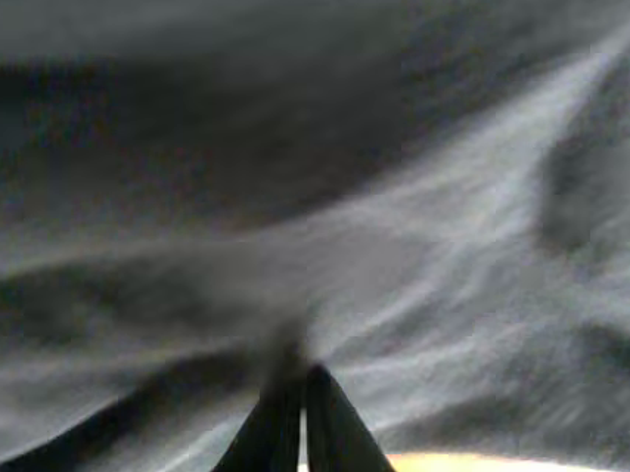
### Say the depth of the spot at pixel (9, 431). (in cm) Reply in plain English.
The spot at pixel (9, 431) is at a depth of 9.2 cm.

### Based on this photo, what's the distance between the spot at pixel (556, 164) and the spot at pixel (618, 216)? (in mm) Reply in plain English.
The spot at pixel (556, 164) and the spot at pixel (618, 216) sit about 18 mm from each other.

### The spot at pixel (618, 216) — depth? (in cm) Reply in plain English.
The spot at pixel (618, 216) appears at a camera distance of 9.2 cm.

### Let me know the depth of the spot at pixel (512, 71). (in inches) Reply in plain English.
Seen from the camera, the spot at pixel (512, 71) lies at a depth of 2.8 in.

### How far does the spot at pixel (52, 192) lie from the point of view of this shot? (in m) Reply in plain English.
The estimated depth of the spot at pixel (52, 192) from the camera is 0.070 m.

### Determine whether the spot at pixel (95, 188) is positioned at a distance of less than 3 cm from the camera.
no

